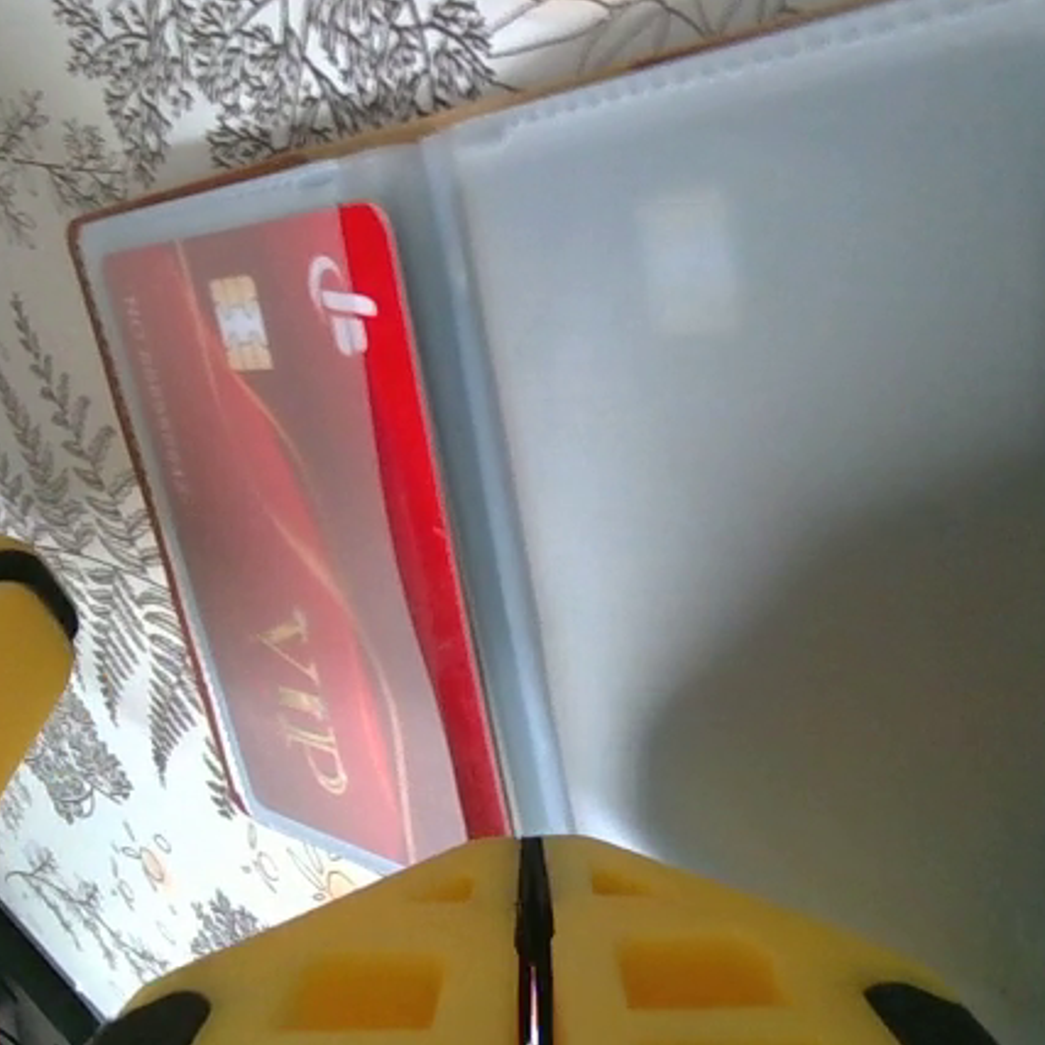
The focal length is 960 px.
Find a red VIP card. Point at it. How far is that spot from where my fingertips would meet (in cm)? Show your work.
Where the fingertips would meet: at (533, 879), depth ≈ 9.3 cm
Red VIP card: at (260, 338), depth ≈ 11.0 cm
Ahead = object depth - fingertip depth = 11.0 - 9.3 = 1.7 cm
Right of the fingertips ≈ -3.1 cm
Down from the fingertips ≈ -5.6 cm
Straight-line distance = √(ahead² + right² + down²) = √(1.7² + (-3.1)² + (-5.6)²) = 6.6 cm
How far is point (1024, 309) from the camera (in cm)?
6.3
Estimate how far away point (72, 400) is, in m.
0.17
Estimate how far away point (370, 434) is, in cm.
10.4
